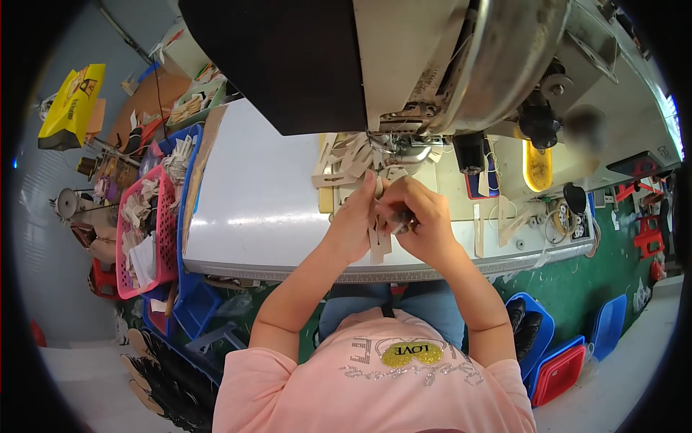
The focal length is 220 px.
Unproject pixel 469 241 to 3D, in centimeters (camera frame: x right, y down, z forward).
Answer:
(24.3, 4.8, 40.7)

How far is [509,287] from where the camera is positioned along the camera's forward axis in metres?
0.969

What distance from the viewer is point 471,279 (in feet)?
0.856

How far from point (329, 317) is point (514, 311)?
94.9cm

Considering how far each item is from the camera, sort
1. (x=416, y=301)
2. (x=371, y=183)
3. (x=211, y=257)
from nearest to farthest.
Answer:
(x=371, y=183) < (x=211, y=257) < (x=416, y=301)

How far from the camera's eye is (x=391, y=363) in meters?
0.233

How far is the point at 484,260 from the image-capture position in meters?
0.391

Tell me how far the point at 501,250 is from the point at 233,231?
598 millimetres

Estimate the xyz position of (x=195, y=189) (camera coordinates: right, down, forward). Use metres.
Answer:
(-0.436, -0.079, 0.505)

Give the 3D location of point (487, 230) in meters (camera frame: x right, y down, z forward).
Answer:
(0.283, 0.026, 0.398)

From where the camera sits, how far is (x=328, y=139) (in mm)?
457

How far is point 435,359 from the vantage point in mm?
224

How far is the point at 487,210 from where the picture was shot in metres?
0.402

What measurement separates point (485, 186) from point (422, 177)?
13.8cm

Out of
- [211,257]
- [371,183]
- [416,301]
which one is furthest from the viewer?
[416,301]

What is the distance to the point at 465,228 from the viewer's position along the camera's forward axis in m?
0.416

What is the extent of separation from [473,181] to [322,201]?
1.039 ft

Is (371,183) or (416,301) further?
(416,301)

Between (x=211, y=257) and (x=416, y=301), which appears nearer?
(x=211, y=257)

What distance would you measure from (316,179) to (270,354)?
0.343m

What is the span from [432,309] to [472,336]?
0.659 ft

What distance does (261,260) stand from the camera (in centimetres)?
44.8
